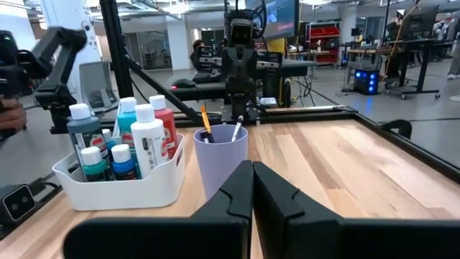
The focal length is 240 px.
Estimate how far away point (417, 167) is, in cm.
46.1
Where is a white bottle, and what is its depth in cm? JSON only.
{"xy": [147, 129], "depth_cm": 34.9}
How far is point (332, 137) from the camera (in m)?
0.62
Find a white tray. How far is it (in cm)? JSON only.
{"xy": [152, 191], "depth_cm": 37.4}
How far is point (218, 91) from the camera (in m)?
1.05
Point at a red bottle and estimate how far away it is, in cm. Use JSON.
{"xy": [163, 112], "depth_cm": 41.6}
